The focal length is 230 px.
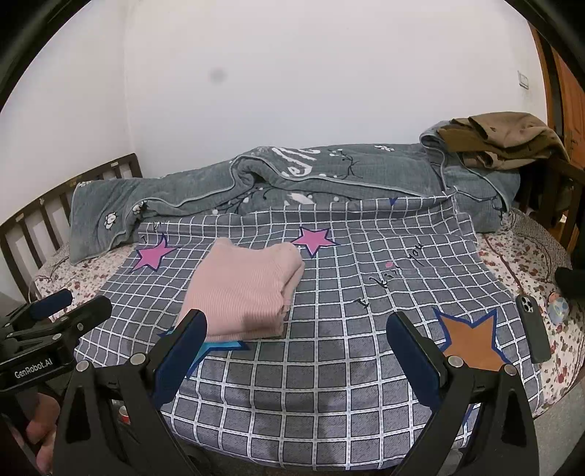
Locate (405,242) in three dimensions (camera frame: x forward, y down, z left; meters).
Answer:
(0.504, -0.016, -0.263)

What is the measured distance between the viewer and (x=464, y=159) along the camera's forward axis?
1.612 feet

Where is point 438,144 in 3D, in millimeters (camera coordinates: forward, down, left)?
(553, -330, -445)

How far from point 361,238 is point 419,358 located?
0.493 m

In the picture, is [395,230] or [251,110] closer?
[395,230]

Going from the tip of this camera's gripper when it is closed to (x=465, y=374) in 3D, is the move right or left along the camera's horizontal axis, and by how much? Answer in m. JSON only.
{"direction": "right", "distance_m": 0.060}

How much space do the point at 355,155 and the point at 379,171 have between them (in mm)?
150

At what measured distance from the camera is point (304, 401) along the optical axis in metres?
0.246

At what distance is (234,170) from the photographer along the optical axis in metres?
0.664

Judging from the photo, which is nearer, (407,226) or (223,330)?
(223,330)

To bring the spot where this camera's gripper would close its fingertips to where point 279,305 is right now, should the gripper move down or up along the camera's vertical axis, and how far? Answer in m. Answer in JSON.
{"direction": "down", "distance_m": 0.043}

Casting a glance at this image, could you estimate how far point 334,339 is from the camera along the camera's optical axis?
1.007 feet

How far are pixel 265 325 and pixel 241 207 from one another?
0.441 metres

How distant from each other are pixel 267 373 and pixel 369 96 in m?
1.015

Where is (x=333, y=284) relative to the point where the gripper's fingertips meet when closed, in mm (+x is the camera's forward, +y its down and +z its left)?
(300, 30, -70)

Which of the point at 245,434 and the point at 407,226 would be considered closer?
the point at 245,434

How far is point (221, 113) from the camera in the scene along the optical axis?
0.883 m

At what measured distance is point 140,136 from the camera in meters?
0.963

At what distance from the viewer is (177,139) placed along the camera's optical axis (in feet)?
3.179

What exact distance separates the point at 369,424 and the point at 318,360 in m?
0.117

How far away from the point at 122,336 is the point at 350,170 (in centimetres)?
74.2

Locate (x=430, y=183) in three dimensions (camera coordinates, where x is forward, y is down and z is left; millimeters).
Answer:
(575, -198, -402)

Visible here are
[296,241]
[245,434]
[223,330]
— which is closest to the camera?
[245,434]

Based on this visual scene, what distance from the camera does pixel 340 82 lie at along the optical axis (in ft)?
2.466

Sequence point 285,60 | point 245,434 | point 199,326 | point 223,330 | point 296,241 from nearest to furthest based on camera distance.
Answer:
point 199,326 → point 245,434 → point 223,330 → point 296,241 → point 285,60

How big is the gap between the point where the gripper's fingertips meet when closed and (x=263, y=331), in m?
0.209

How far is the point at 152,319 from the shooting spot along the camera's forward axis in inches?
14.40
